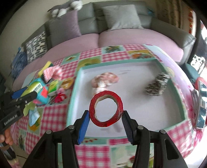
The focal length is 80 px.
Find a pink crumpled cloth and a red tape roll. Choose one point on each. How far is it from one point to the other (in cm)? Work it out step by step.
Pink crumpled cloth: at (104, 80), depth: about 21.5 cm
Red tape roll: at (105, 108), depth: about 20.1 cm
Difference across the image: about 7.5 cm
Depth difference = 21.5 - 20.1 = 1.4 cm
Total distance = sqrt(difference across the image^2 + depth difference^2) = sqrt(7.5^2 + 1.4^2) = 7.6 cm
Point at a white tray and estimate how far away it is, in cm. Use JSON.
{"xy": [142, 103], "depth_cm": 18.7}
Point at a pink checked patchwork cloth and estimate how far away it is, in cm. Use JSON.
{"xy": [54, 116], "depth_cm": 21.6}
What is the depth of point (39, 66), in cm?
52.3
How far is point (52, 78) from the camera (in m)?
0.333
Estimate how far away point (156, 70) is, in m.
0.235
